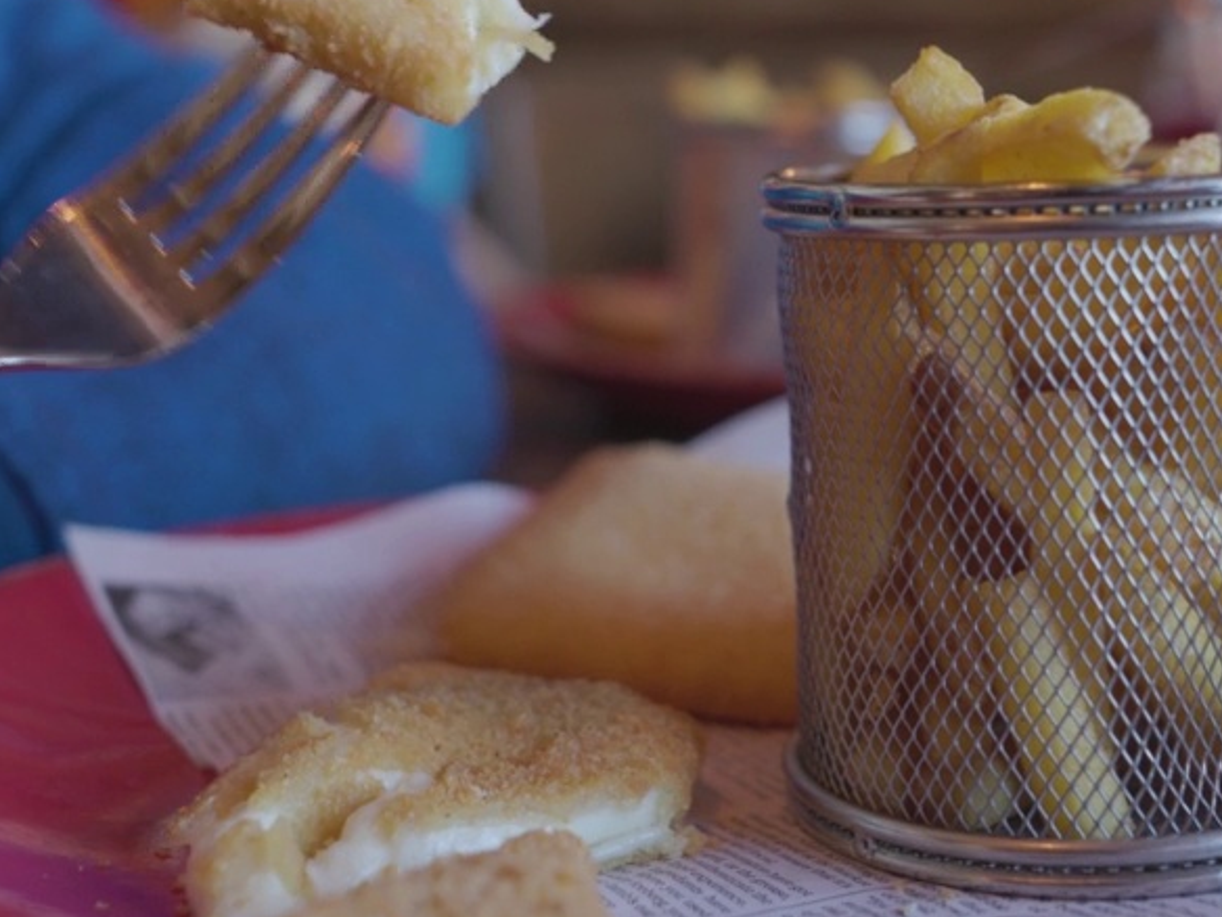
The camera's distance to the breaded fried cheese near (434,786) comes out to 0.343 m.
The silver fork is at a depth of 0.390 m.
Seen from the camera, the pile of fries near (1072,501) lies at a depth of 0.335 m.
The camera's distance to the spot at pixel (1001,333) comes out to 0.339 m.
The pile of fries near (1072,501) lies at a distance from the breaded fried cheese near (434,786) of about 0.092 m.
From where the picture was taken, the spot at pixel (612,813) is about 0.343 m away.
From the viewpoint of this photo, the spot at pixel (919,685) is 0.346 m away.
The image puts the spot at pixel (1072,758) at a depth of 0.332 m.
